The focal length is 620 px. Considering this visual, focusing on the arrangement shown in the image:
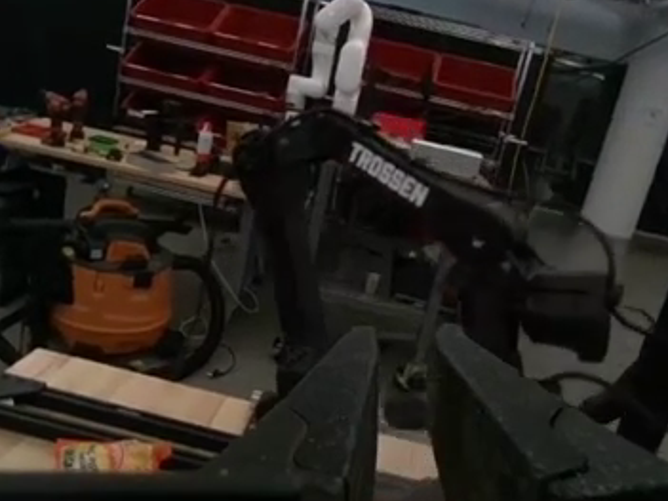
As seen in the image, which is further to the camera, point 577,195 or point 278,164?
point 577,195

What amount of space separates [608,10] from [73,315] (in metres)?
4.60

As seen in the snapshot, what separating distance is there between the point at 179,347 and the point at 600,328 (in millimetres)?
2346

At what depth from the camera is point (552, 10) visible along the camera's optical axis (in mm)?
4872

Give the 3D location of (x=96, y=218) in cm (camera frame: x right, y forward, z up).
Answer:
(-92.9, 244.0, 12.6)

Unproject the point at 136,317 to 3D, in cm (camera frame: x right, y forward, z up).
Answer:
(-77.3, 243.5, -26.1)

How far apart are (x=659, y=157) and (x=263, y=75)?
3.33 meters

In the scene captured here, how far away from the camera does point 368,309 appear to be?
9.785 feet

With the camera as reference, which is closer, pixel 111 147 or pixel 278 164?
pixel 278 164

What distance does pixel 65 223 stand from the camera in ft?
8.10

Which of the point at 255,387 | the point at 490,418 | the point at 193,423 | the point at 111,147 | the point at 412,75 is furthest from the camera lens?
the point at 412,75

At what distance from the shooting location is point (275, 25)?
389.4cm

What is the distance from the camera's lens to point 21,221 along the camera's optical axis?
2444mm

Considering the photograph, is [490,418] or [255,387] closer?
[490,418]

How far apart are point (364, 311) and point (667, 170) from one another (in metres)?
3.37

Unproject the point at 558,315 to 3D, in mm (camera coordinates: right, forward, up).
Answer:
(191, 516, -55)

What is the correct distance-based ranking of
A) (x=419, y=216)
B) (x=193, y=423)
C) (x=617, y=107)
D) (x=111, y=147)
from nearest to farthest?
(x=419, y=216)
(x=193, y=423)
(x=111, y=147)
(x=617, y=107)

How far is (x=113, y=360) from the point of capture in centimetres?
244.9

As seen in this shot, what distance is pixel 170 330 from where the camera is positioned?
2.65m

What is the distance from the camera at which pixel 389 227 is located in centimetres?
299.9

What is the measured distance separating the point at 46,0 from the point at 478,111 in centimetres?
301.7

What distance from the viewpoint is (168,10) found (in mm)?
3946

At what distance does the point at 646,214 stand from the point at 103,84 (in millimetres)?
4339
